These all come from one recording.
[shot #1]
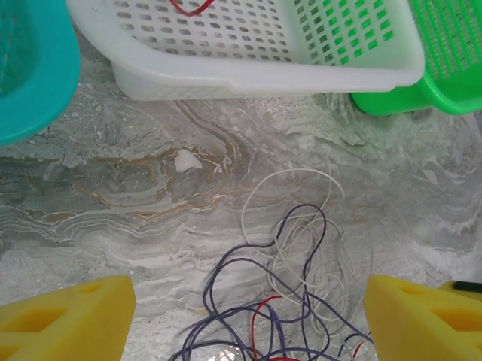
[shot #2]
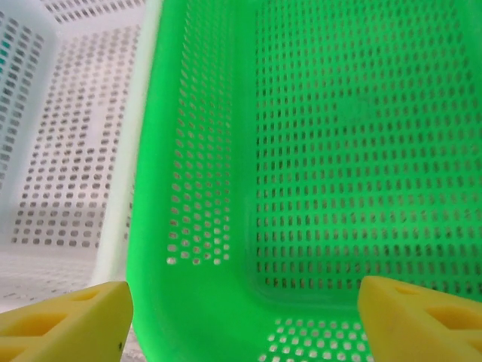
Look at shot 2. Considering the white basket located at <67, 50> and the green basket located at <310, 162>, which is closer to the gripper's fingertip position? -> the green basket
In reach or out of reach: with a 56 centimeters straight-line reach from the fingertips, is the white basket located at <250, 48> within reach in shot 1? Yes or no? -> yes
